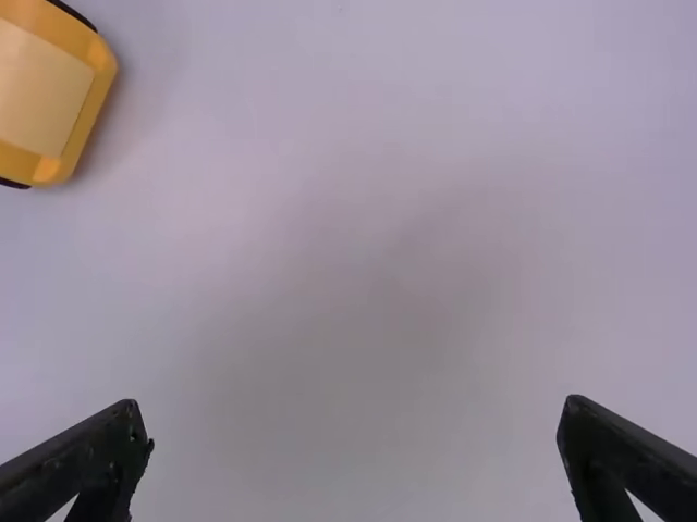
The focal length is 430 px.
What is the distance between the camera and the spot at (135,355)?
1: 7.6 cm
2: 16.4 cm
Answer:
2
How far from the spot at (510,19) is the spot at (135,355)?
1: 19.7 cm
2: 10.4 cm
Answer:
1
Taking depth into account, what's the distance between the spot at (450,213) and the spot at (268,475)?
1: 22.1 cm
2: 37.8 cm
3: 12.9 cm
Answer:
3
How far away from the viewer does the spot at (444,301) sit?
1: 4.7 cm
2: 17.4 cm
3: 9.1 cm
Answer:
2
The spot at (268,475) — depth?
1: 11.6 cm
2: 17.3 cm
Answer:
2
